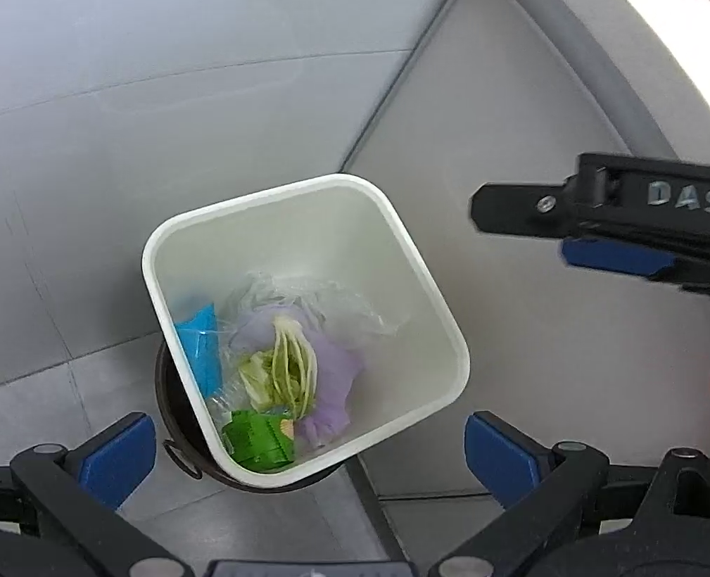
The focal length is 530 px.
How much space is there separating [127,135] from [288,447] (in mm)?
318

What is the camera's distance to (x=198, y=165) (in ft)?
1.335

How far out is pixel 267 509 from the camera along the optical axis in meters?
0.725

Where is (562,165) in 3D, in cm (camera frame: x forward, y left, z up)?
(32.4, -14.0, 8.2)

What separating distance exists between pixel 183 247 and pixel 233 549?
1.646ft

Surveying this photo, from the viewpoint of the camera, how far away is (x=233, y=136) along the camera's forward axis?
395 mm

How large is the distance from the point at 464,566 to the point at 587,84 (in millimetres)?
300

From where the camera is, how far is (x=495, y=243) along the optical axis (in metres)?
0.404

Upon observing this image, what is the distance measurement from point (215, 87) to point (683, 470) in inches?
13.47

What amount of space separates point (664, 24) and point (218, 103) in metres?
0.302

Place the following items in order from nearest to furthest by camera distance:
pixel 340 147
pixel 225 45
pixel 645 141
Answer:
1. pixel 645 141
2. pixel 225 45
3. pixel 340 147

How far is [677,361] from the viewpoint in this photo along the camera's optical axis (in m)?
0.284

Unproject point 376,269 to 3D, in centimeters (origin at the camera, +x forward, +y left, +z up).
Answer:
(47.0, -2.0, 1.7)

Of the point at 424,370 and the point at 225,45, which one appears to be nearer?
the point at 225,45

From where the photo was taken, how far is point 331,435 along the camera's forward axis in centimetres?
48.7

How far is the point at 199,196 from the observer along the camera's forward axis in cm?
45.3

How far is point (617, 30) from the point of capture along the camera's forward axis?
233 millimetres

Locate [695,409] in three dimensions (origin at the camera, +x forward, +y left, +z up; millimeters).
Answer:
(279, -222, -76)

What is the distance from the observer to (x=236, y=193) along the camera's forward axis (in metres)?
0.482

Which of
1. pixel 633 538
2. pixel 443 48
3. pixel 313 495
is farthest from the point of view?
pixel 313 495

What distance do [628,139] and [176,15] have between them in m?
0.269

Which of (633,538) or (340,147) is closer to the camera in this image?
(633,538)

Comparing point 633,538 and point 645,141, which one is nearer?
point 633,538
